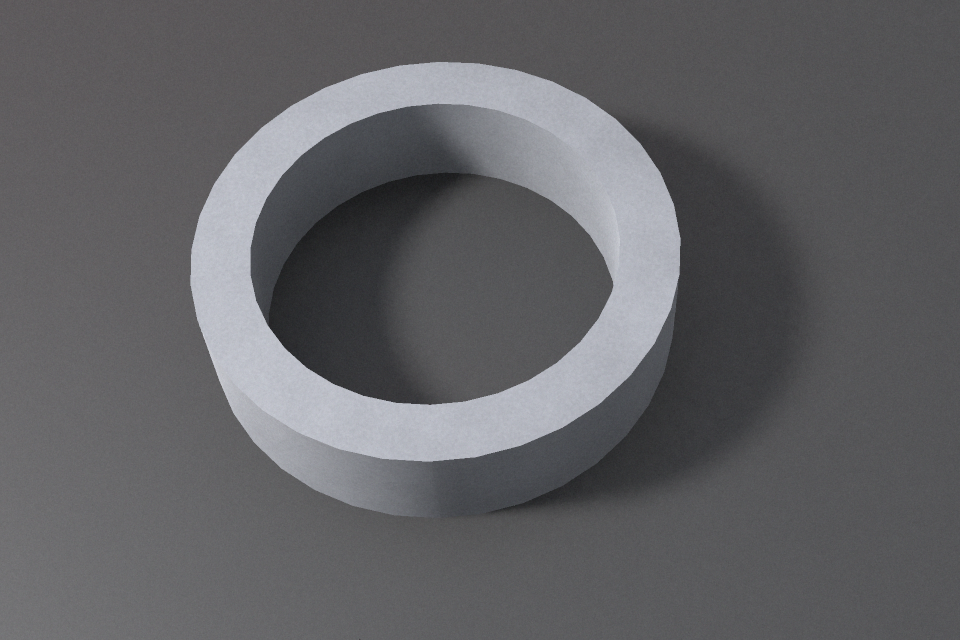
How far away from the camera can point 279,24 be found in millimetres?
385

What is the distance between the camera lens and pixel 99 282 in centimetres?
34.4

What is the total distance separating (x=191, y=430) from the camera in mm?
322

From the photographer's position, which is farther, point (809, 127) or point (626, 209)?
point (809, 127)

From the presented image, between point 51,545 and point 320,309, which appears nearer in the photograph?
point 51,545

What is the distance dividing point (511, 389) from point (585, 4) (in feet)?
0.423

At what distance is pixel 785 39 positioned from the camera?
1.230ft

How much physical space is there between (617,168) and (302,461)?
3.54 inches

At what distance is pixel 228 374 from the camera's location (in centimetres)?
30.1

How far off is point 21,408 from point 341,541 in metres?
0.077

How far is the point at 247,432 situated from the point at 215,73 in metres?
0.102

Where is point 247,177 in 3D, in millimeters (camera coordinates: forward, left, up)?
(328, 49, 30)

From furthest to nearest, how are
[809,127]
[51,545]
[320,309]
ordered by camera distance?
[809,127]
[320,309]
[51,545]

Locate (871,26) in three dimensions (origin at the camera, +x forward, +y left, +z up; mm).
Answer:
(376, -96, 72)

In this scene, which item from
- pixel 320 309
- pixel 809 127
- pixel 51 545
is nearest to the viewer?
pixel 51 545

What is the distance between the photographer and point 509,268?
0.341 m

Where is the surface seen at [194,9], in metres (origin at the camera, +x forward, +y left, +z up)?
(0.389, 0.072, 0.079)

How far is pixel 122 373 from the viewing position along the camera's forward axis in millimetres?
331

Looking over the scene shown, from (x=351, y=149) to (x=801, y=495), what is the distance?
0.123 meters

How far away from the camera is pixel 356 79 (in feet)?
1.121

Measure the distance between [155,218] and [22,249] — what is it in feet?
0.100

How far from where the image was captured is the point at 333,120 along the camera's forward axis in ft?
1.101

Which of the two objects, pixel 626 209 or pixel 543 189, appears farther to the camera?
pixel 543 189
